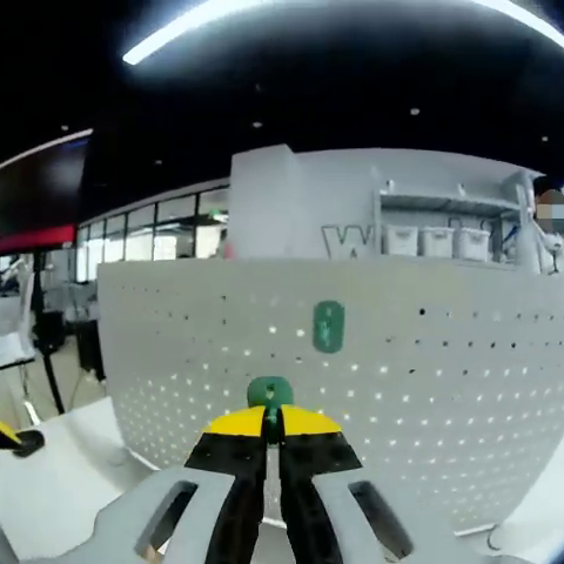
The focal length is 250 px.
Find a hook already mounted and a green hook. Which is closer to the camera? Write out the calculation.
Hook already mounted: at (328, 326), depth: about 20.5 cm
Green hook: at (270, 393), depth: about 12.2 cm
Comparison: 12.2 < 20.5
Closer: green hook
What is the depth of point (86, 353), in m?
2.055
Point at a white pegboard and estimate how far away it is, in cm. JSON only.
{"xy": [456, 388], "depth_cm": 16.3}
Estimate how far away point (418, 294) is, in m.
0.176
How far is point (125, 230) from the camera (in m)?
4.493
